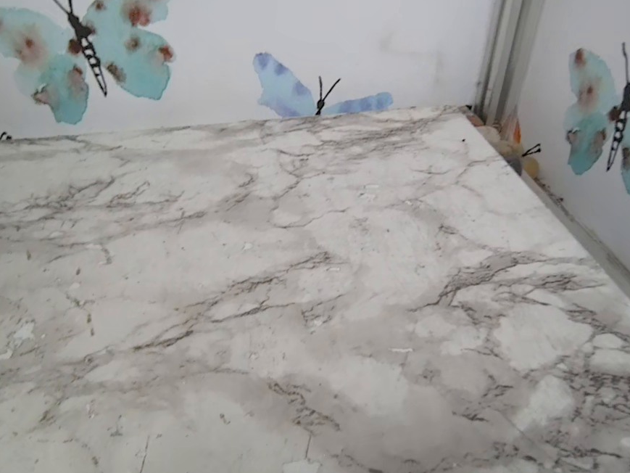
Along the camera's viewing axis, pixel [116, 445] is 22 cm out.
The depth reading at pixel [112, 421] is 23 cm.
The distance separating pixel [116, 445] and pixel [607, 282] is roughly 29 cm.
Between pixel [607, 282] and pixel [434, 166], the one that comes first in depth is pixel [607, 282].
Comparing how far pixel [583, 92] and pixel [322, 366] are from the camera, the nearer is pixel [322, 366].
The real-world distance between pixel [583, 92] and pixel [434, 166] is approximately 13 cm.
